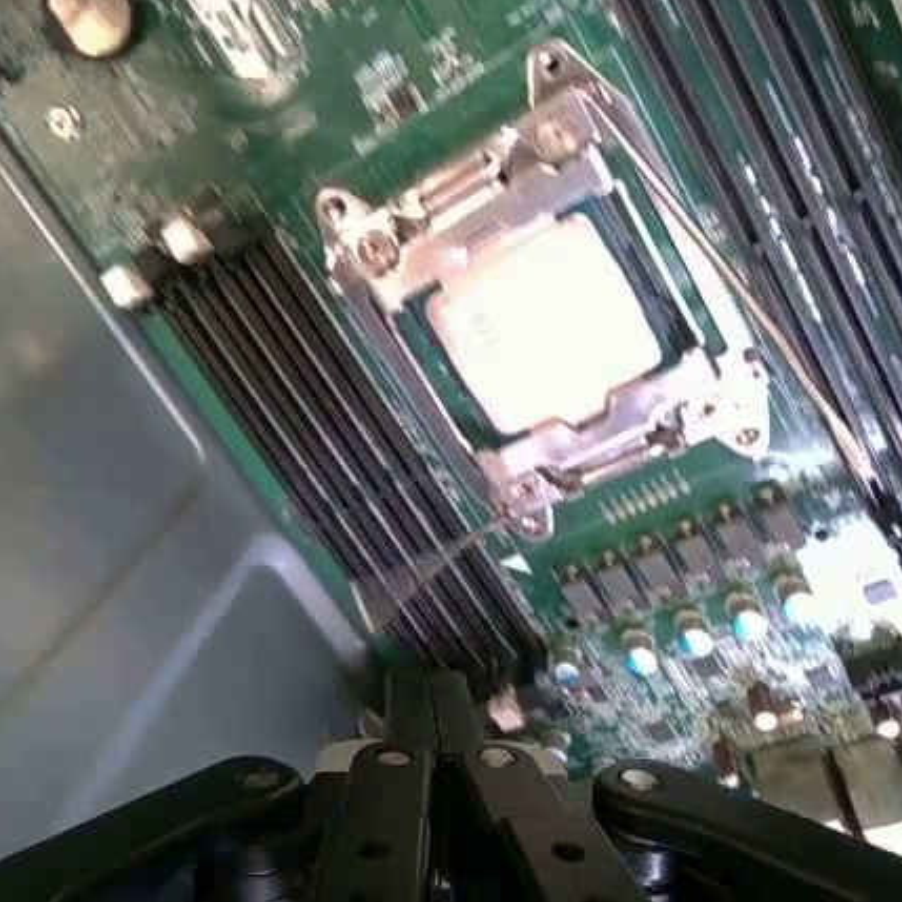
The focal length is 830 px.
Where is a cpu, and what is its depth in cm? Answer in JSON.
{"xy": [545, 329], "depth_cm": 18.7}
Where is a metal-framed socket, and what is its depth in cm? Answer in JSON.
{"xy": [535, 284], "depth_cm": 18.3}
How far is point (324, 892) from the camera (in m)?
0.075
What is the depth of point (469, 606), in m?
0.228
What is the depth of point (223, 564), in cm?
21.3
